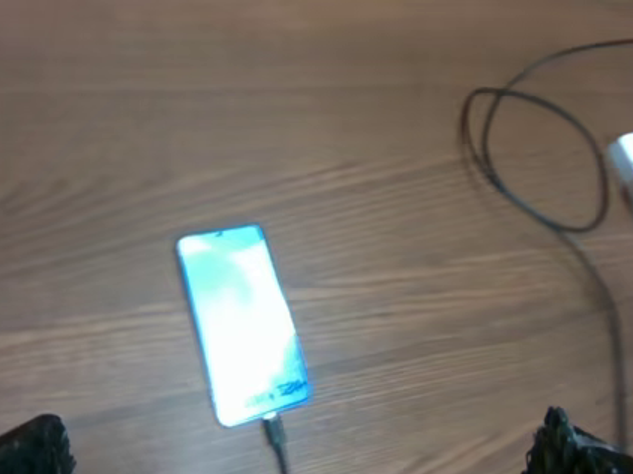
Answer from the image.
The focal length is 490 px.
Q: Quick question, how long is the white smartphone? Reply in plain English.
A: I'd put the white smartphone at 0.159 m.
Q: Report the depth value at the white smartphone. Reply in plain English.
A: It's about 0.392 m away.
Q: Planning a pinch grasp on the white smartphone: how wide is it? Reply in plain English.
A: The white smartphone: about 0.077 m.
